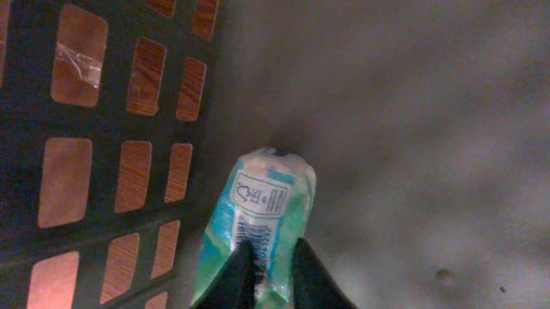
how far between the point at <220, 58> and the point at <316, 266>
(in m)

0.109

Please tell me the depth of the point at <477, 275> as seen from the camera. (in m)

0.108

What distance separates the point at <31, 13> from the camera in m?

0.070

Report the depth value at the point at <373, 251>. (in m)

0.121

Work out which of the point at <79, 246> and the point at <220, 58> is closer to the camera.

point at <79, 246>

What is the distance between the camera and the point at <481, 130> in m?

0.106

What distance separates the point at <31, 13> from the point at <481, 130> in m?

0.147

